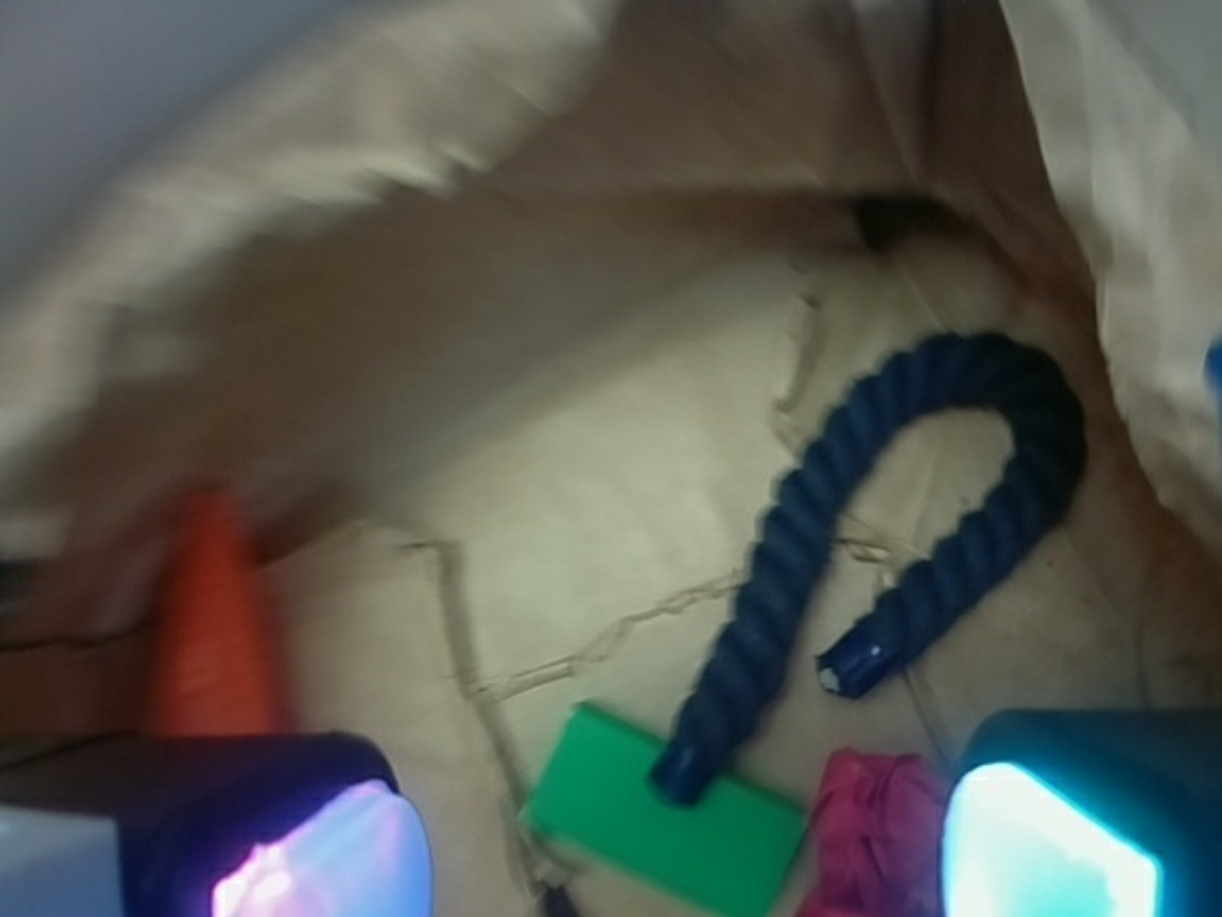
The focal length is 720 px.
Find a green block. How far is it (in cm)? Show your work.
Pixel: (670, 820)
Edges: (548, 760), (785, 877)
Size in pixels = sqrt((785 - 548)**2 + (877 - 760)**2) = 264 px
Real size ~ 6.2 cm
Depth = focal length * real size / size in pixels = 720 * 6.2 / 264 = 16.9 cm
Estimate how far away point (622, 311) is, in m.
0.194
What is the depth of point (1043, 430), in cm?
17.5
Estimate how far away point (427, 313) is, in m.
0.175
